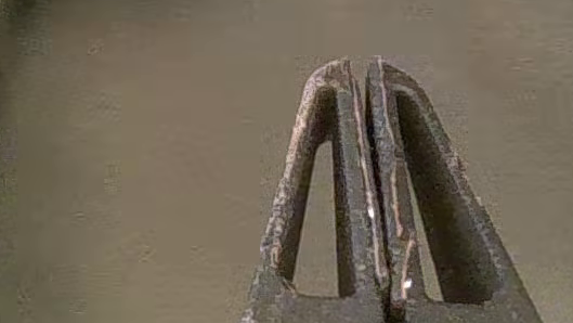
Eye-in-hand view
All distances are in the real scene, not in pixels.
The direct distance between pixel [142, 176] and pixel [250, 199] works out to 1.3 inches.
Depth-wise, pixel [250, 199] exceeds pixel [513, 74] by 1.4 inches.
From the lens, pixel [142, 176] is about 8.1 inches away.
